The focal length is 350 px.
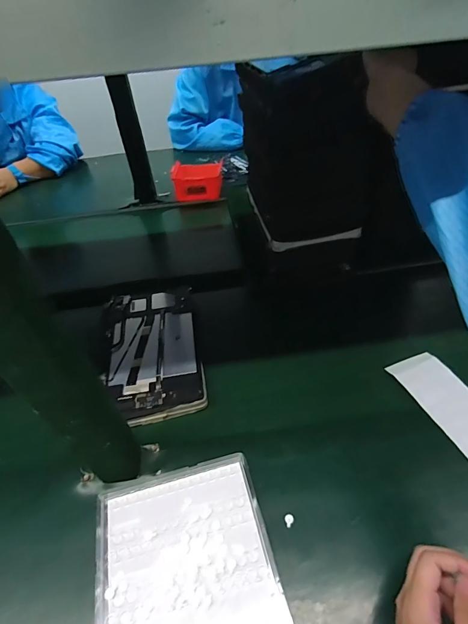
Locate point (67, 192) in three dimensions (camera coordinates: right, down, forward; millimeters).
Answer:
(-552, -397, 1146)

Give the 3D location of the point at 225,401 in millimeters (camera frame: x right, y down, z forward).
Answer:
(-12, 136, 523)

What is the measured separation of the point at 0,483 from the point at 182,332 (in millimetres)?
301

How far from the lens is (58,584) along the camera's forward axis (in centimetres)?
36.4

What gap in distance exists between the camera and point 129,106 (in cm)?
76.8

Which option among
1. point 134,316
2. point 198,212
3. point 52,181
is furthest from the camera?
point 52,181

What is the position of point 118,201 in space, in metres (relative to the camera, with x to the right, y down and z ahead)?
(-0.421, -0.403, 1.259)

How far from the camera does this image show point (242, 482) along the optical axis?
1.283 ft

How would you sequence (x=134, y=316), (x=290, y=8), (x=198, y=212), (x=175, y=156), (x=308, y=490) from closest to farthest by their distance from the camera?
(x=290, y=8) → (x=308, y=490) → (x=134, y=316) → (x=198, y=212) → (x=175, y=156)

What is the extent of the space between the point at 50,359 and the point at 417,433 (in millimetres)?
433

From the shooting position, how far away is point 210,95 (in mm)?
1145

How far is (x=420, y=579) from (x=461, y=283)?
25.1 cm

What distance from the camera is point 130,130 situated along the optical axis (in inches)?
31.46

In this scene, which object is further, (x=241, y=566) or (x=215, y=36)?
(x=241, y=566)

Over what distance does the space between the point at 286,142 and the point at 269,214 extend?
12.0 cm

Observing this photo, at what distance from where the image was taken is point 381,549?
36.8 cm

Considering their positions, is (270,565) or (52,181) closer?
(270,565)

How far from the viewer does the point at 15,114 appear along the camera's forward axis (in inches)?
40.56

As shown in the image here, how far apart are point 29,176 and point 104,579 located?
109.7 cm

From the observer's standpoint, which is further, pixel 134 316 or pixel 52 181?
pixel 52 181

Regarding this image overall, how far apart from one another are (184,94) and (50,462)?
3.632ft

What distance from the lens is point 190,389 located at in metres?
0.49

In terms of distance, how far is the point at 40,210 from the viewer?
43.08 inches
